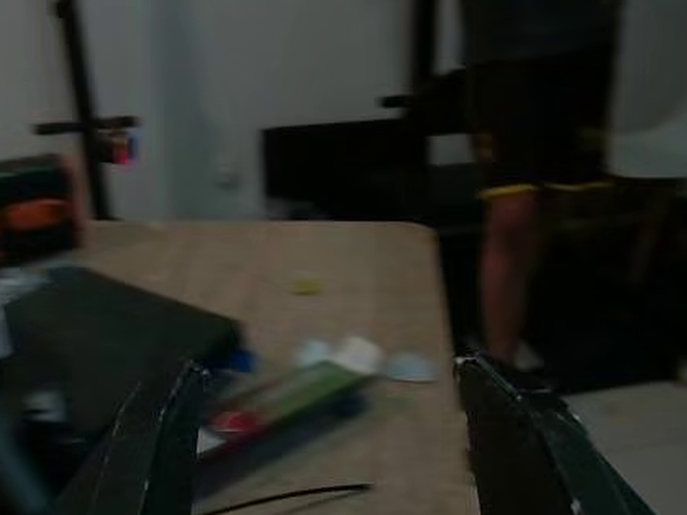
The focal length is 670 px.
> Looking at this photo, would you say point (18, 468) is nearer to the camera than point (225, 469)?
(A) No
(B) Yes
B
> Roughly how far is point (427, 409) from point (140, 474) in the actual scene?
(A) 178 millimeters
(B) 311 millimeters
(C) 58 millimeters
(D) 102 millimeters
B
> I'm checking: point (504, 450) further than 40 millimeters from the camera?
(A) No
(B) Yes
B
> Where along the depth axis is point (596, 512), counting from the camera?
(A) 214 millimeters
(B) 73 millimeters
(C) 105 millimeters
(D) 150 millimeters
B
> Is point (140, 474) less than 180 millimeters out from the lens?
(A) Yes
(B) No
A
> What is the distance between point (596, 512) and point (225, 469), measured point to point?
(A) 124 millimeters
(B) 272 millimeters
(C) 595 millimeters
B
